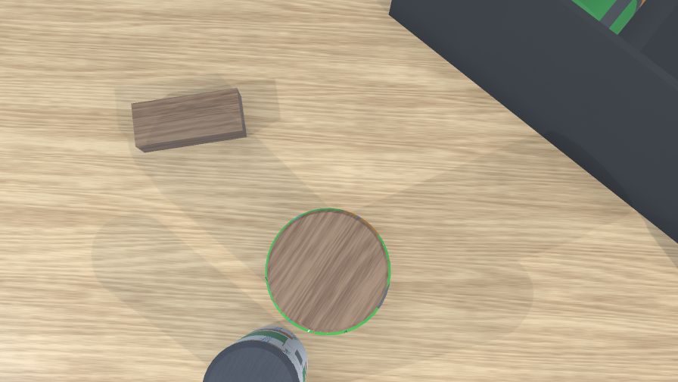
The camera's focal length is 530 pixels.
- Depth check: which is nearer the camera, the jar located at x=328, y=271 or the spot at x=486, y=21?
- The jar located at x=328, y=271.
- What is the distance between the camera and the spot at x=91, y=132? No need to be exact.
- ~505 millimetres.
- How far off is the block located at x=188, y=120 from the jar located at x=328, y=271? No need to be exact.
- ~220 millimetres.
